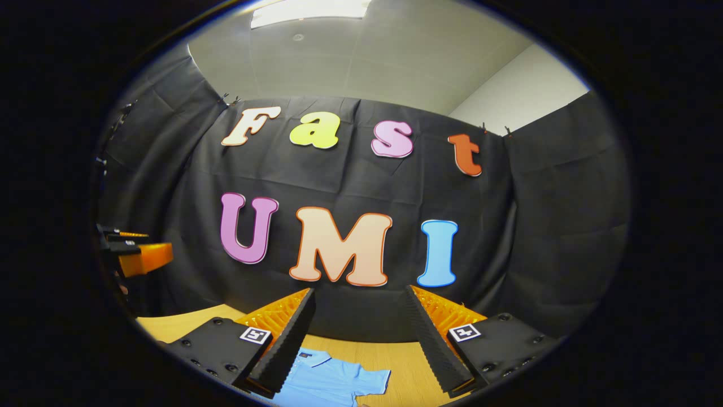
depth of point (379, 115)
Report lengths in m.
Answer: Point (379, 115) sits 0.837 m from the camera.
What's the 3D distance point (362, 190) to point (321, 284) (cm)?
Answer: Between point (362, 190) and point (321, 284), the distance is 42.2 cm.
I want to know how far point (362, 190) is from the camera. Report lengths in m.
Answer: Point (362, 190) appears at a camera distance of 0.689 m.
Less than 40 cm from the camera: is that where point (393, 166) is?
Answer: no
